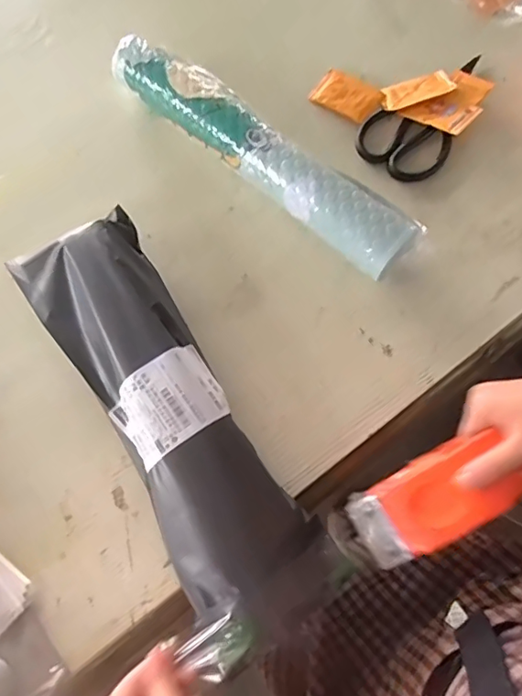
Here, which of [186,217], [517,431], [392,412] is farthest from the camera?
[186,217]

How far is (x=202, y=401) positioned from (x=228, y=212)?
0.781ft

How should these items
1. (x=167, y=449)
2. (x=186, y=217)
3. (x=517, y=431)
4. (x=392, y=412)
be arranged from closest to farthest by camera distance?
(x=517, y=431)
(x=167, y=449)
(x=392, y=412)
(x=186, y=217)

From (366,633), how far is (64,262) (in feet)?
1.779

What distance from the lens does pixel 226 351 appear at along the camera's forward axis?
539mm

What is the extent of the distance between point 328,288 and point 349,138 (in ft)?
0.658

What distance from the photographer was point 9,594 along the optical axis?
1.474ft

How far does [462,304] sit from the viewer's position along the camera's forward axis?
21.49 inches

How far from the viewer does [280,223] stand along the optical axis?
1.881 feet

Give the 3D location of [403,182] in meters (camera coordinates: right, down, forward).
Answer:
(0.163, -0.189, 0.598)

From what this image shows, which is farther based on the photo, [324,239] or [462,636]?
[324,239]

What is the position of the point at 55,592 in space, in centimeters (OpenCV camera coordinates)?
(-17.9, 21.3, 45.4)

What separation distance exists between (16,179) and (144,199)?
15.1cm

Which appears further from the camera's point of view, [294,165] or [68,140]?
[68,140]

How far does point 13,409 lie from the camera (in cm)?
52.2

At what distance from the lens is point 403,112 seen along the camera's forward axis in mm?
624

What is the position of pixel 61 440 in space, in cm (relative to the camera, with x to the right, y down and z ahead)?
(-19.4, 8.9, 50.8)

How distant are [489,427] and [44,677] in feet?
1.344

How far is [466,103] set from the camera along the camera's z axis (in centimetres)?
62.4

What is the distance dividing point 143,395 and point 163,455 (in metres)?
0.055

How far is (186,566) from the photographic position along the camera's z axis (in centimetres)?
42.2

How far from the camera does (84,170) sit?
61.1 cm

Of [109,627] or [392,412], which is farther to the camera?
[392,412]
